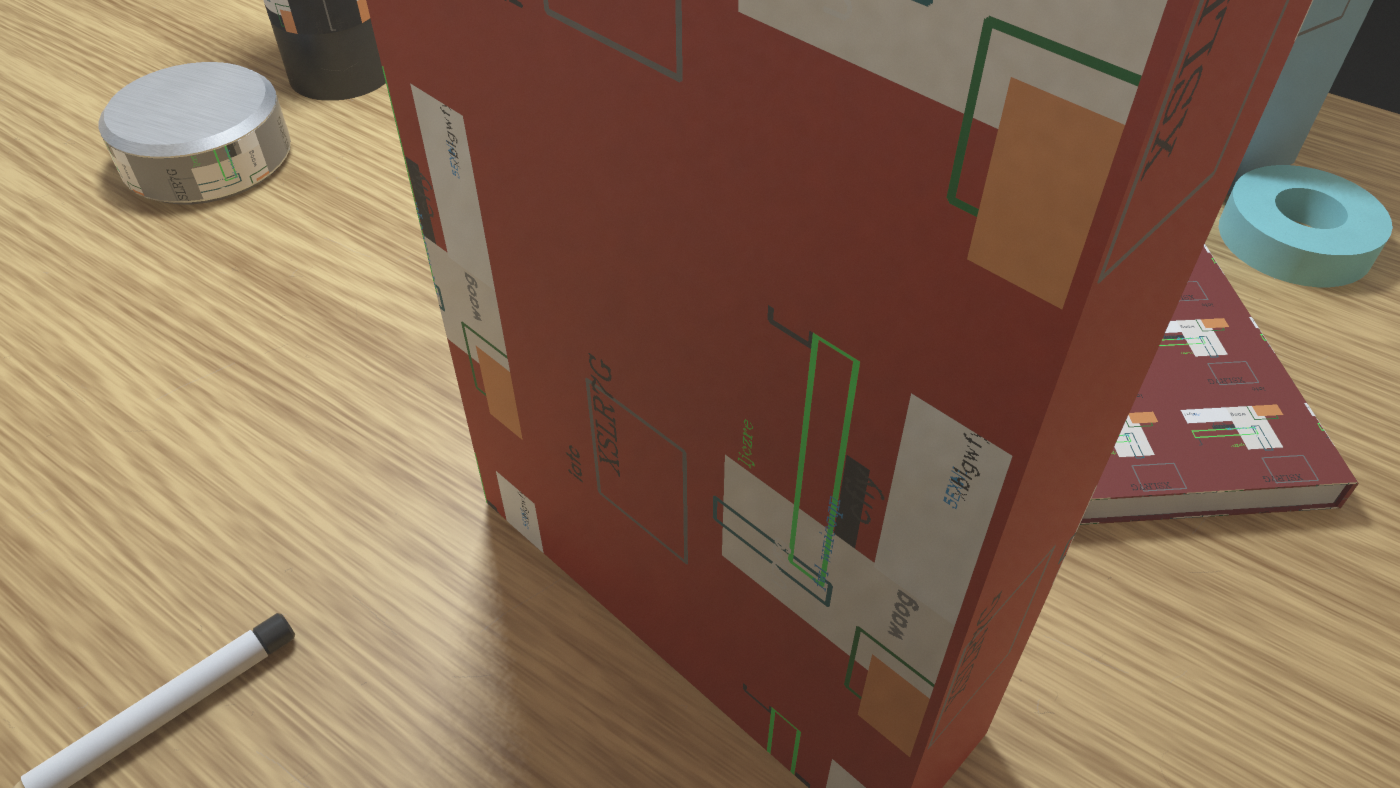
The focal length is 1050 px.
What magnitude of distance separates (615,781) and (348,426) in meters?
0.187

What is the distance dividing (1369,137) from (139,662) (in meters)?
0.636

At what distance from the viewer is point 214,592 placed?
37.3cm

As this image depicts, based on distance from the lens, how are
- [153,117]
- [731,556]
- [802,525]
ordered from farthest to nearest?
1. [153,117]
2. [731,556]
3. [802,525]

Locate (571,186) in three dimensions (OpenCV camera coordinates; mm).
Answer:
(-29, -46, 234)

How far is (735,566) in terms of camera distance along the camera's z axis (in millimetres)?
278

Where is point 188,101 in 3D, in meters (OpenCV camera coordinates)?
(-0.257, -0.147, 0.529)

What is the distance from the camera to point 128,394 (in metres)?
0.439

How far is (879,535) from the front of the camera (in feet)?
0.727

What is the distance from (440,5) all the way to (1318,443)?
0.354 m

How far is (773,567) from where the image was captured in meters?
0.263

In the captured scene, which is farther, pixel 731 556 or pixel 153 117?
pixel 153 117

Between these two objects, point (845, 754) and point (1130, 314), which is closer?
point (1130, 314)

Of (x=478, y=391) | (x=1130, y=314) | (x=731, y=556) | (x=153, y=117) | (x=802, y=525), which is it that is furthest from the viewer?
(x=153, y=117)

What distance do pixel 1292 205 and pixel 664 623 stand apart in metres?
0.388

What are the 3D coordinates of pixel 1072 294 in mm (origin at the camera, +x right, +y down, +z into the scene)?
(54, -14, 152)

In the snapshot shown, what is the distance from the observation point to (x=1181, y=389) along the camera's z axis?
42.0cm

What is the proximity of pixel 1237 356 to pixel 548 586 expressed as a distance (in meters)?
0.293

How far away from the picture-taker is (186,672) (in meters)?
0.341

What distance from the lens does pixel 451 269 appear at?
1.001 feet

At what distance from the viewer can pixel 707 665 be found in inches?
12.98

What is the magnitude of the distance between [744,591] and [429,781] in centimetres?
12.5
